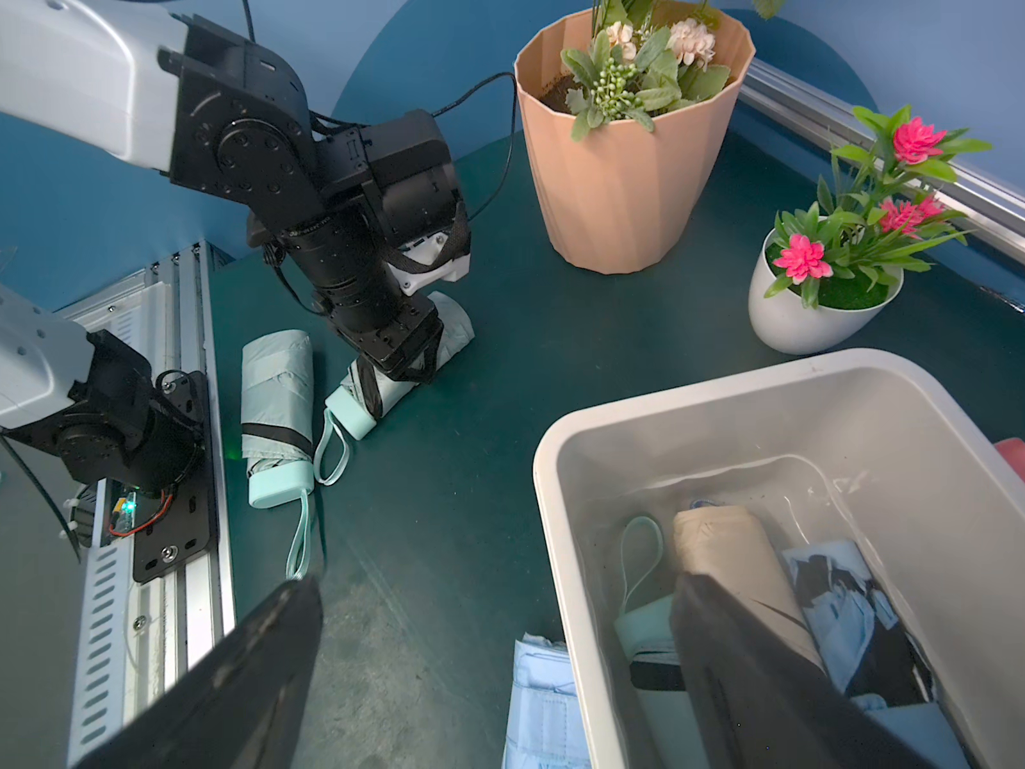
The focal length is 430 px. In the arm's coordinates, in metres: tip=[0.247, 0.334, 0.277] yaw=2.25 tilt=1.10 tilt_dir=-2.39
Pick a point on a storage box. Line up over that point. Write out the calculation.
Storage box: pixel (833, 441)
Where the gripper would land: (544, 677)
Offset right in the picture ≈ 0.198 m
Offset up in the picture ≈ 0.120 m
Picture right, in the arm's axes = (cos(yaw), sin(yaw)) = (cos(2.25), sin(2.25)) = (-0.628, 0.778)
Picture up, in the arm's axes = (-sin(yaw), cos(yaw)) = (-0.778, -0.628)
Move = offset right × picture right + offset up × picture up = 0.198 × (-0.628, 0.778) + 0.120 × (-0.778, -0.628) = (-0.218, 0.079) m
New position = tip + move = (0.247, 0.334) + (-0.218, 0.079) = (0.029, 0.413) m
Distance to move = √((-0.218)² + 0.079²) = 0.232 m
Lined up before moving (within 0.02 m)? 0.232 ≥ 0.02, so no
